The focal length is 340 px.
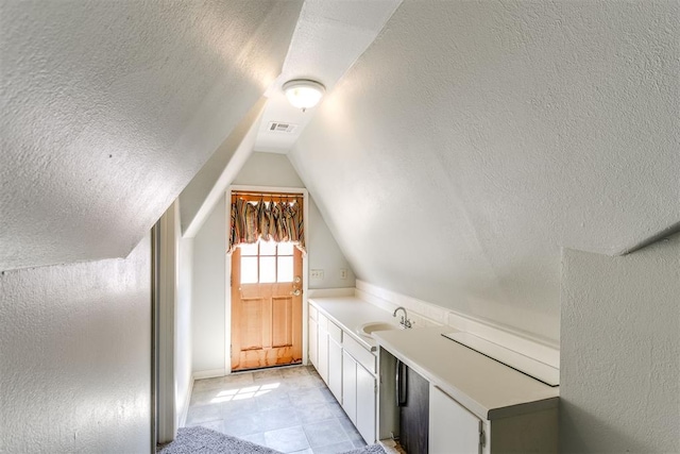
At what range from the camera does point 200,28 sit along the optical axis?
615mm

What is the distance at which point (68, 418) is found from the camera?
76 centimetres

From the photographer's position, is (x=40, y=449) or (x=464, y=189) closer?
(x=40, y=449)

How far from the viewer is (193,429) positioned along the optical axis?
2492 mm

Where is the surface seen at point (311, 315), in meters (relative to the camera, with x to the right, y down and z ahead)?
(-0.32, 1.01, 3.89)

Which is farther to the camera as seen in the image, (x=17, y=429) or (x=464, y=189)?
(x=464, y=189)

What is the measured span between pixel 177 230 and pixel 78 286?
1.72m

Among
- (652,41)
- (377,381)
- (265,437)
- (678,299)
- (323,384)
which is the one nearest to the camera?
(652,41)

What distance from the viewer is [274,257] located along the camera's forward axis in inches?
154

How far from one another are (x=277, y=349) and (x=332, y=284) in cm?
97

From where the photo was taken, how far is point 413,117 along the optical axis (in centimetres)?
155

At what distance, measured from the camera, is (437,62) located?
125 cm

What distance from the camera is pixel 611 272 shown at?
1143 millimetres

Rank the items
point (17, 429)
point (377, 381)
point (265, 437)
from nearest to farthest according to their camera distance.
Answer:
point (17, 429), point (377, 381), point (265, 437)

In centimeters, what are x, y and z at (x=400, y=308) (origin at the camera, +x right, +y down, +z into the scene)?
(50, 68, 282)

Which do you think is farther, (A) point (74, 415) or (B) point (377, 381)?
(B) point (377, 381)

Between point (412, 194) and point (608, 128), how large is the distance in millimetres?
1075

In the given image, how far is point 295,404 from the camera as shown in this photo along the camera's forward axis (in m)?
3.11

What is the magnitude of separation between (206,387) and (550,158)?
3.64m

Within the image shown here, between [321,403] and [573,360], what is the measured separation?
94.7 inches

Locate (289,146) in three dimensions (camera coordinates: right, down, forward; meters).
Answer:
(-0.52, -0.83, 3.48)

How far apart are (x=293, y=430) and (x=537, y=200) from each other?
252 centimetres

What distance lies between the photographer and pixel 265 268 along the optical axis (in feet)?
12.8
